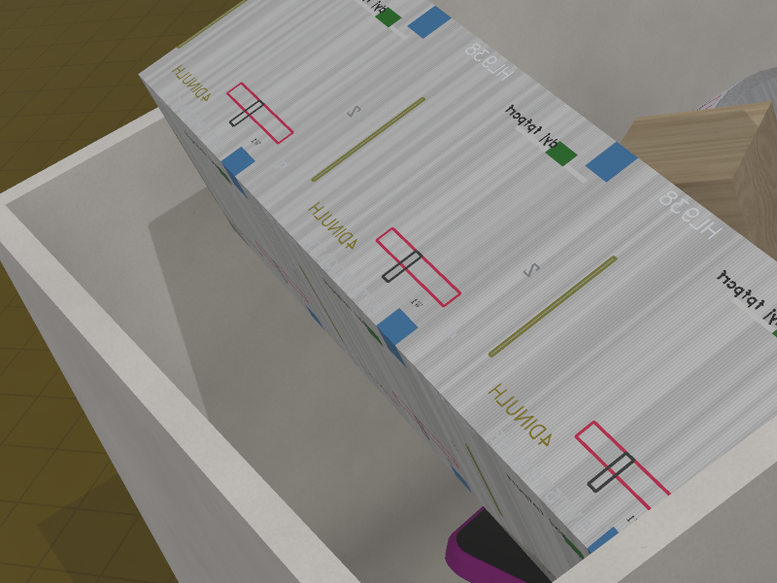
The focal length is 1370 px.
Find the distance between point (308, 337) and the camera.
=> 50.9 cm
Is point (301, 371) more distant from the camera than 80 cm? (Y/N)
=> N
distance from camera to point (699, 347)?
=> 28.4 cm
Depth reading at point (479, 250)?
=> 31.6 cm
